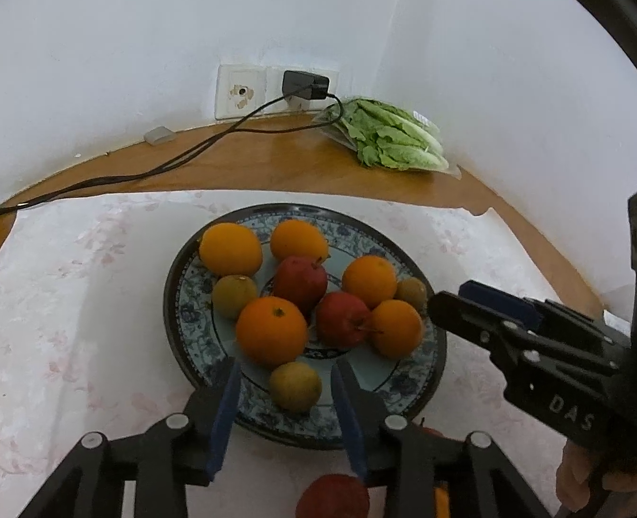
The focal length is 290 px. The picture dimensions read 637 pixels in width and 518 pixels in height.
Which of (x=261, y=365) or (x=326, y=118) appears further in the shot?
(x=326, y=118)

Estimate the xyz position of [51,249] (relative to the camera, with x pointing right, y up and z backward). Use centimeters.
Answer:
(-20.2, 1.4, -15.3)

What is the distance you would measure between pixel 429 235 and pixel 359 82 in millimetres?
453

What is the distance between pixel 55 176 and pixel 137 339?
0.265m

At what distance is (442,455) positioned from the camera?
6.3 centimetres

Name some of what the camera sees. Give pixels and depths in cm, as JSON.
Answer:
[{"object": "cloth", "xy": [58, 347], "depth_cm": 11.0}, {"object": "red fruit", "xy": [331, 508], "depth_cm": 8.2}]

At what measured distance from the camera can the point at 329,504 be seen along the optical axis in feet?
0.272

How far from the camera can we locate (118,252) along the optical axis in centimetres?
17.1

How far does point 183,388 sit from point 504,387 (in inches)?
8.89

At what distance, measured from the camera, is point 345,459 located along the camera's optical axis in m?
0.120

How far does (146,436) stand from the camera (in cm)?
5.8

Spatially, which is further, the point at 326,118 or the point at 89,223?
the point at 326,118

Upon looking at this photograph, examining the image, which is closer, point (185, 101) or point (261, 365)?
point (261, 365)

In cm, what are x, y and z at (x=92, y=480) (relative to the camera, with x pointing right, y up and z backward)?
(-5.2, -5.1, -3.7)

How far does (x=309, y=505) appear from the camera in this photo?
0.273 feet

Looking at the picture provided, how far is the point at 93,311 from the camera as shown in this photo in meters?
0.134

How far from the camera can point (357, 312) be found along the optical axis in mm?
150

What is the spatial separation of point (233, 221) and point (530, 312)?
203mm
